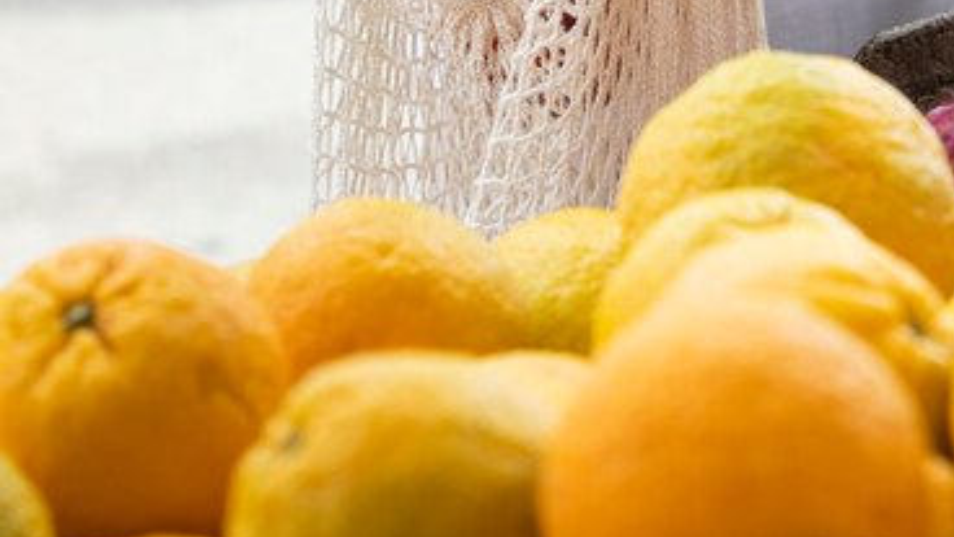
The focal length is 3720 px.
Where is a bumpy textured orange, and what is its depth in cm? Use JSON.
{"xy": [387, 284], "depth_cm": 102.4}
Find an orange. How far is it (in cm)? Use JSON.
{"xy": [841, 294], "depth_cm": 95.2}
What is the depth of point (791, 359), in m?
0.899
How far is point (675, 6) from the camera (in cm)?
138.0
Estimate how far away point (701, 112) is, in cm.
106.1
